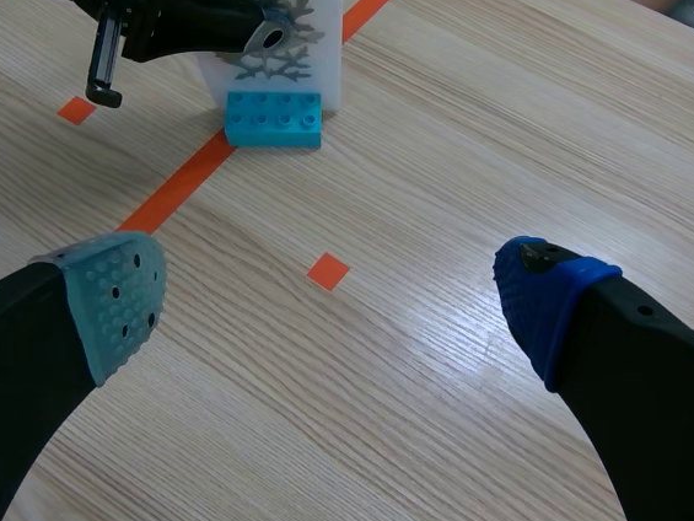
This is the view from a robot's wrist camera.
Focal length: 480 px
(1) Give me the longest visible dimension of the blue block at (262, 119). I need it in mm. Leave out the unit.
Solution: 65
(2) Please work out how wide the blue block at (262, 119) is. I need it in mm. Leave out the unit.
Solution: 38
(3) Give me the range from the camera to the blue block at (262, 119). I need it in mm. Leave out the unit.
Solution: 332
